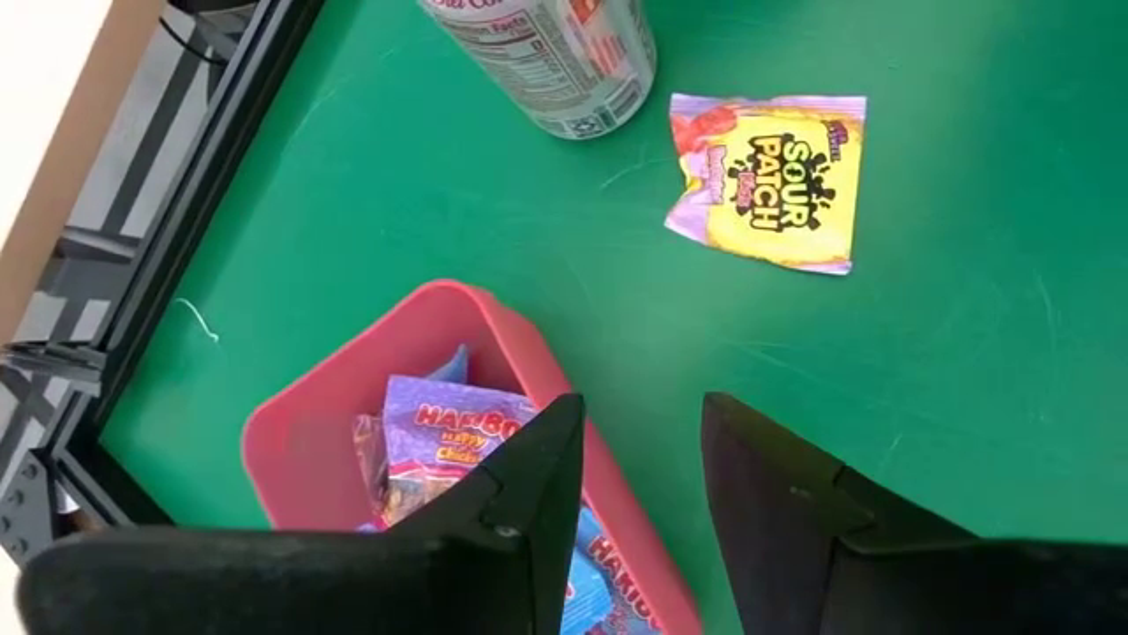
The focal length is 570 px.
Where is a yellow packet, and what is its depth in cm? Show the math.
Pixel: (769, 152)
Edge pixels: (686, 178), (857, 186)
Size in the image = √((857 - 686)² + (186 - 178)²) = 171 px
Actual size ≈ 6.8 cm
Distance = focal length · actual size / size in the image = 570 · 6.8 / 171 = 22.7 cm
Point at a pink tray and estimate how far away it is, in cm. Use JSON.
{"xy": [300, 455], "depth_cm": 25.6}
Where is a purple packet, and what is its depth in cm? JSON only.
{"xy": [448, 420], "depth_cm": 24.3}
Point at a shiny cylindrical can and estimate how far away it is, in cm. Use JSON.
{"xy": [566, 50], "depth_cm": 18.6}
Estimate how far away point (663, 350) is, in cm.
25.4
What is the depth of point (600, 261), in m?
0.26
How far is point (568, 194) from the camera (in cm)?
26.9
